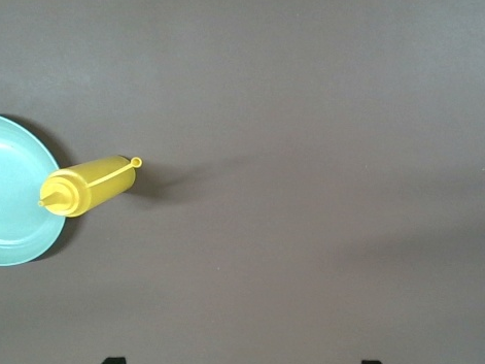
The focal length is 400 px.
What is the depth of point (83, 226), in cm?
54.0
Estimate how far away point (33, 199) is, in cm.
52.3
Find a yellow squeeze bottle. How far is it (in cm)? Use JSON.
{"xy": [72, 190], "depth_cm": 37.4}
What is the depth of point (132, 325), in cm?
58.1
